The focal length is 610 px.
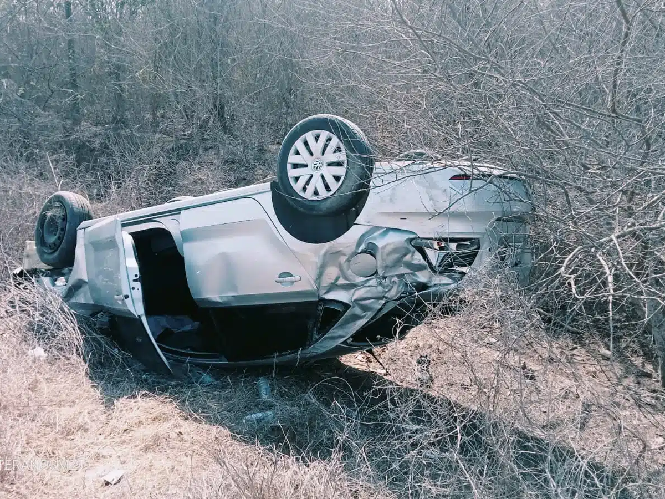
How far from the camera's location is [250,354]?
5094mm

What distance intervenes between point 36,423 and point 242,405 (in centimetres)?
145

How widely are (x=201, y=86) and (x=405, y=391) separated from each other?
9459mm

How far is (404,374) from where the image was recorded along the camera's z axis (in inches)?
187

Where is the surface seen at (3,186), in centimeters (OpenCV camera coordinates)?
(-548, -105, 1007)

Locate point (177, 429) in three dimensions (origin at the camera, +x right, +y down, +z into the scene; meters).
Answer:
(-1.09, 1.27, 4.31)

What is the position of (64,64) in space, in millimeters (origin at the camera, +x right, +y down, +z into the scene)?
(-5996, -4147, 13569)

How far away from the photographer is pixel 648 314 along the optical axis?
170 inches

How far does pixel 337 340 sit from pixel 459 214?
49.4 inches

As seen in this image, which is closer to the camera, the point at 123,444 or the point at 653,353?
the point at 123,444

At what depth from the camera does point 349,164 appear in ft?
13.3

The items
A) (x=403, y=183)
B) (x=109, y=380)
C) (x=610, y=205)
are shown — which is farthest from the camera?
(x=109, y=380)

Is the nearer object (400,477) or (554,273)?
(400,477)

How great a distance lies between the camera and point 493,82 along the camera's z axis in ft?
13.3

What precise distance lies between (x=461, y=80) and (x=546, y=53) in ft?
2.38

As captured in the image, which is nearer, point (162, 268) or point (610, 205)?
point (610, 205)

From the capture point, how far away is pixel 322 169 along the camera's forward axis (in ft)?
13.8

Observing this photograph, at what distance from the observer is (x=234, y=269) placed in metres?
4.68

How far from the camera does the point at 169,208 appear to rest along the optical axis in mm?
5060

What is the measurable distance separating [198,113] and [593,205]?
9.66m

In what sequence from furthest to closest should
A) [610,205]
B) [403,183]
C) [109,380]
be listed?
[109,380] → [403,183] → [610,205]

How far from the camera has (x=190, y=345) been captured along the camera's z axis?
5.85 meters

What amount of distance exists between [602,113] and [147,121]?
35.5 ft
